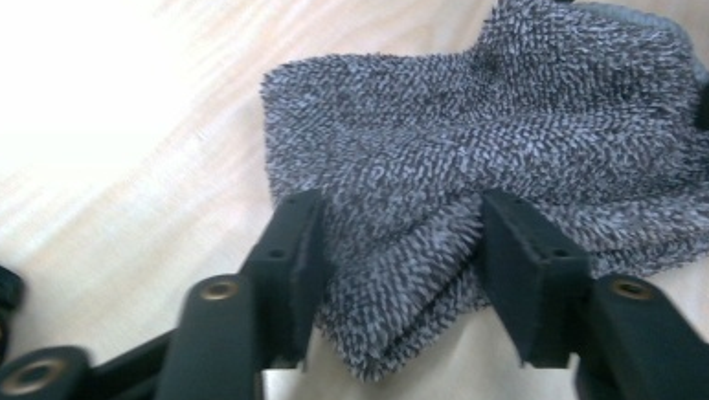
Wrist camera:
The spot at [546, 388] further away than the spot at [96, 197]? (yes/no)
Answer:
no
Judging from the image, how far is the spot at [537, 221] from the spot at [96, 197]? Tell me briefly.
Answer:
~5.2in
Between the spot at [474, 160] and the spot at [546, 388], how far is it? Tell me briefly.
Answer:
2.7in
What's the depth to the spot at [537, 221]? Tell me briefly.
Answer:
3.2in.
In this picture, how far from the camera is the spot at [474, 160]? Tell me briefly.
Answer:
The camera is 4.0in from the spot at [474, 160].
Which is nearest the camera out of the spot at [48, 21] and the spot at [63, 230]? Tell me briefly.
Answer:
The spot at [63, 230] is nearer the lens.
